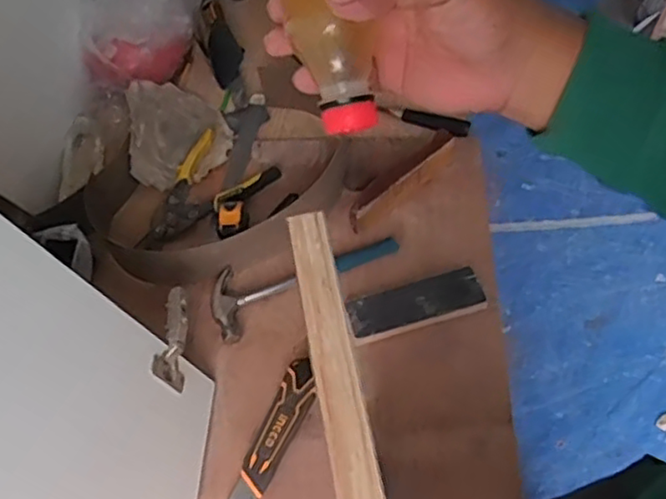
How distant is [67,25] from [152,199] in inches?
11.20

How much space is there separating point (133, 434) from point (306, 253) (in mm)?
480

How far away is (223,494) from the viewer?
724mm

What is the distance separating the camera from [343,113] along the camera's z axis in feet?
1.141

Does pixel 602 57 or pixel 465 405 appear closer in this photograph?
pixel 602 57

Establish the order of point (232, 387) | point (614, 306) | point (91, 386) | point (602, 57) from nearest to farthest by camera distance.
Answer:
point (602, 57)
point (91, 386)
point (232, 387)
point (614, 306)

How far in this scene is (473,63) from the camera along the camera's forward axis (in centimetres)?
34.0

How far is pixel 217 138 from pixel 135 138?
12.6cm

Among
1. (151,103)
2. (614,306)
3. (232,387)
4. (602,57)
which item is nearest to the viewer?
(602,57)

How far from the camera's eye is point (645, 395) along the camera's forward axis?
136.4 centimetres

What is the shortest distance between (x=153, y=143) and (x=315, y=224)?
0.696m

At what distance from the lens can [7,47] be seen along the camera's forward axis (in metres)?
0.898

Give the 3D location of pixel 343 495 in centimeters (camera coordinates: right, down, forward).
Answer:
(0.5, 10.3, 27.5)

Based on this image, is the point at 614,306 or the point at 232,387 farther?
the point at 614,306

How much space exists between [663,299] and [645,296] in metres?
0.040

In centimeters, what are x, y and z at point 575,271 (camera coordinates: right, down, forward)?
(57.0, 5.2, 152.1)

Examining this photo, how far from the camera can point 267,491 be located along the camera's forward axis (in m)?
0.720

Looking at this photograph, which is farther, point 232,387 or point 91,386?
point 232,387

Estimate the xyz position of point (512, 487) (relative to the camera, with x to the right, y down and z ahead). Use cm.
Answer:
(19.9, 26.4, 71.8)

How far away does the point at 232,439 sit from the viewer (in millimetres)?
753

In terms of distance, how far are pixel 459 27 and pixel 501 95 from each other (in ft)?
0.150

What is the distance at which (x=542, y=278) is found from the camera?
4.976 feet

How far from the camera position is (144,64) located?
1028 mm
